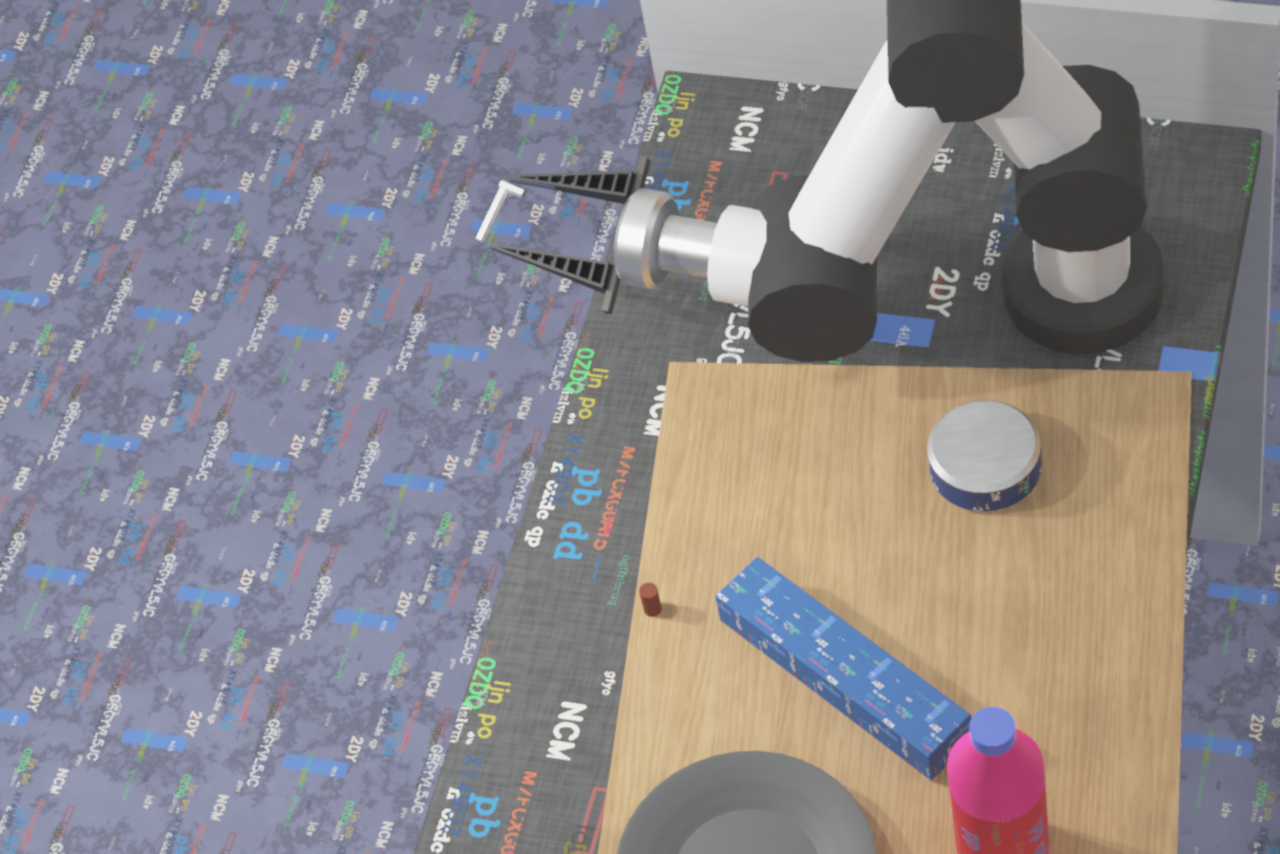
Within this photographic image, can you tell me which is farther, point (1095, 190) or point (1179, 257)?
point (1179, 257)

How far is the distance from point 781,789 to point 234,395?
1.232m

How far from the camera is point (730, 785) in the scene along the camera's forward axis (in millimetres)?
2303

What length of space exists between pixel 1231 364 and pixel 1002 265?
432mm

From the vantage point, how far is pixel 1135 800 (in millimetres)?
2266

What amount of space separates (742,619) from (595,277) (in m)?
0.289

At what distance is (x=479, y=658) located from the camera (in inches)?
94.93

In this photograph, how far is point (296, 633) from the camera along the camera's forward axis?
10.450 ft

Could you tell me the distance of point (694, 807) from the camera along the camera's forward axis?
229.9 centimetres

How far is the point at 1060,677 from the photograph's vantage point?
2332mm

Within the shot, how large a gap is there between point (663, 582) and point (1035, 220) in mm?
388

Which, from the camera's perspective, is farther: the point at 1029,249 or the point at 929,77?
the point at 1029,249

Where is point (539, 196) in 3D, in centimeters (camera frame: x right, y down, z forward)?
(-10.9, -24.9, 347.6)

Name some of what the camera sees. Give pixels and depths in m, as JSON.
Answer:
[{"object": "bottle", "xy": [998, 788], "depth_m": 2.132}, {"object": "cap", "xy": [650, 599], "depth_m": 2.390}]

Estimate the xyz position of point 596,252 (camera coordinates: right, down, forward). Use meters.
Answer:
(-0.046, -0.186, 3.420)

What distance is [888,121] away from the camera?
2297 millimetres

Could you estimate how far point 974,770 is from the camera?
7.000ft

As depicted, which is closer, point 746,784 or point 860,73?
point 746,784
